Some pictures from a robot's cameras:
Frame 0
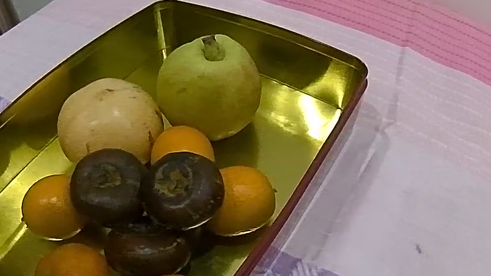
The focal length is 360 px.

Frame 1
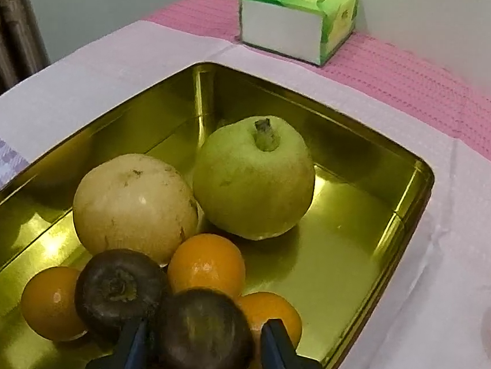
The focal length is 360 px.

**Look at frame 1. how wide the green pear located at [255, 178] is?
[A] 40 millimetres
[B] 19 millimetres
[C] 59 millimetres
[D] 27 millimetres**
C

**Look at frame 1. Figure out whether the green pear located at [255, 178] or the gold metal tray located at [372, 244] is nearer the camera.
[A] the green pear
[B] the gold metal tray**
A

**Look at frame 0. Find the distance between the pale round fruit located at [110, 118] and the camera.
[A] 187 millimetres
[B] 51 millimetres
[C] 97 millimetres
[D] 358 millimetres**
A

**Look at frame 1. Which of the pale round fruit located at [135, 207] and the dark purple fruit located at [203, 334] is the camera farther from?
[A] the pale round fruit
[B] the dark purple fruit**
A

